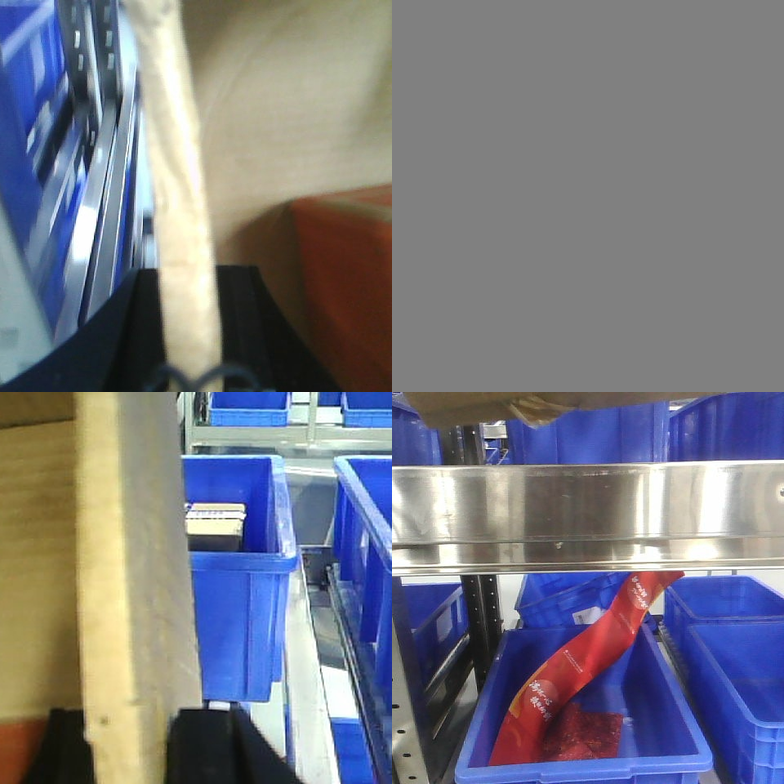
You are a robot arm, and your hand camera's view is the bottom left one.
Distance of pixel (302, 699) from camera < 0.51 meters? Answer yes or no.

No

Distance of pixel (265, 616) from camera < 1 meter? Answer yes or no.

Yes

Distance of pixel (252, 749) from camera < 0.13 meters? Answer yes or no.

Yes

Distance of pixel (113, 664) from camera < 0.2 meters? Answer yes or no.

Yes

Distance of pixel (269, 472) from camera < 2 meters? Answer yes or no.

Yes

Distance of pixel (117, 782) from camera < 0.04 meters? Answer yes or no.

No

